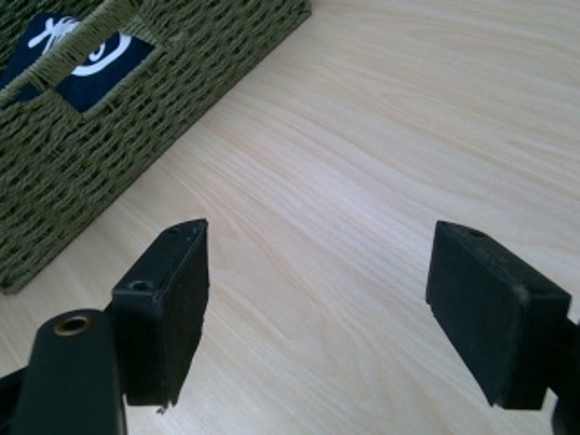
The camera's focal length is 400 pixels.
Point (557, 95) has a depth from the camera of 275 mm.
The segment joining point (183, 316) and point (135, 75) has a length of 272 mm.
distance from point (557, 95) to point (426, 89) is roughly 86 mm
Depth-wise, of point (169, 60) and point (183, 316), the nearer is point (183, 316).
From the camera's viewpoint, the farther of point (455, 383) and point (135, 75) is point (135, 75).
